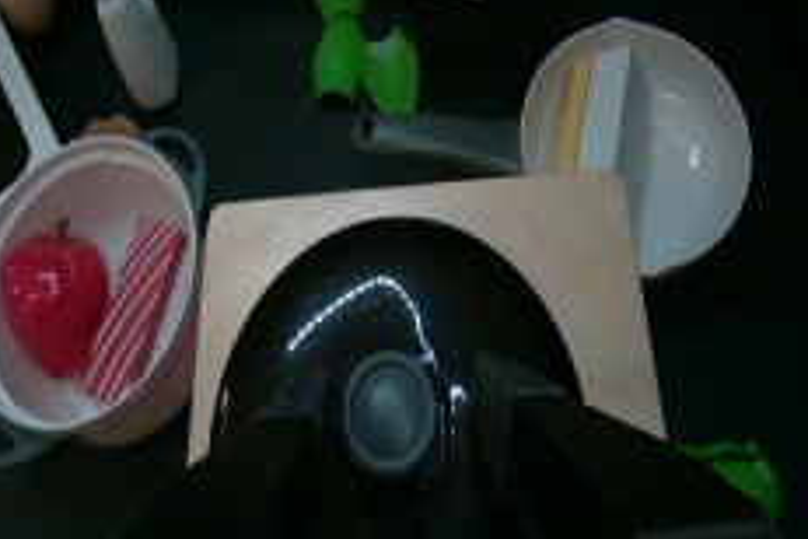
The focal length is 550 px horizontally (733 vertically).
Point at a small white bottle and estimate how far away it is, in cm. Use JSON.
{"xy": [138, 33], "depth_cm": 31.2}
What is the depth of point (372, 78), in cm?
33.4
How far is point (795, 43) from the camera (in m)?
0.321
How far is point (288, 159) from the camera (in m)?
0.329
